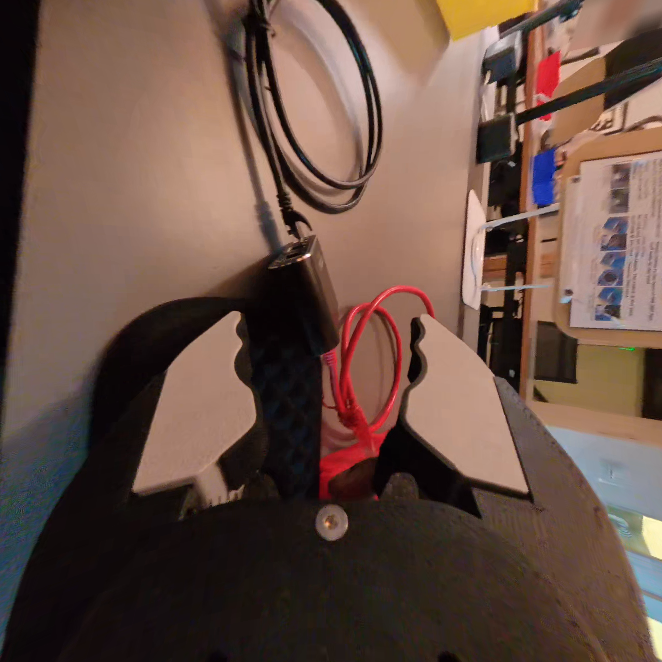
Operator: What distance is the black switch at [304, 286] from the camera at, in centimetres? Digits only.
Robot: 14.7
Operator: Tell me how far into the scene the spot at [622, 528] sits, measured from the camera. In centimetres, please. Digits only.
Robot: 331.9
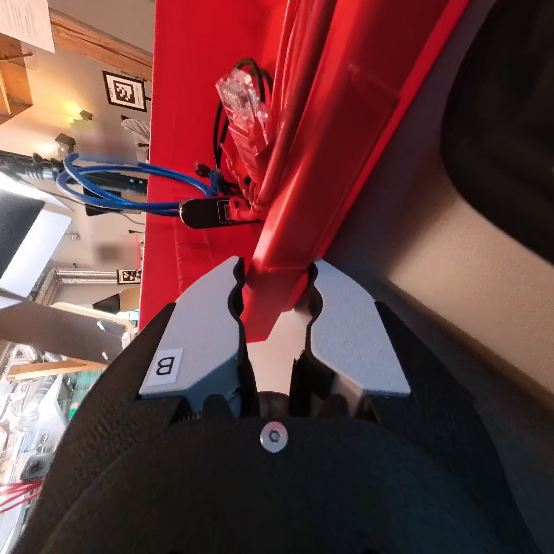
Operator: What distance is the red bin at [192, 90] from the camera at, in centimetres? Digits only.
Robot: 26.4
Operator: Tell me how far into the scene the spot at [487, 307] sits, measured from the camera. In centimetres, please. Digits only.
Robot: 7.7
